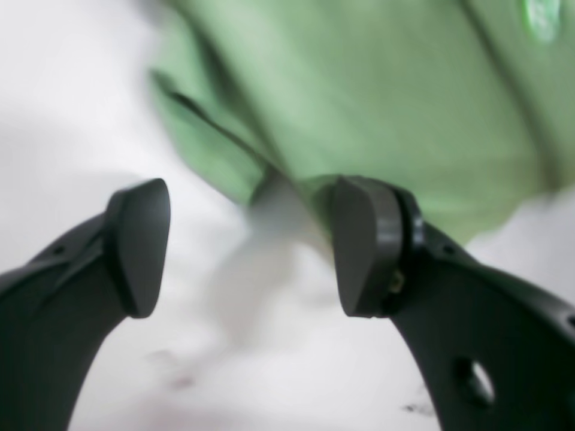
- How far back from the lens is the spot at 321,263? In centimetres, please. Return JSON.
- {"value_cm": 15}
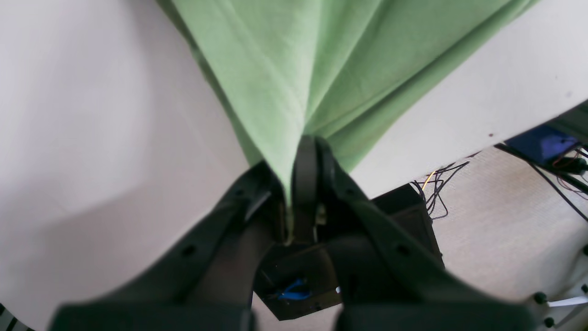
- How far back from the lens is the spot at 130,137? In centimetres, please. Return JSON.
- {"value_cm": 16}
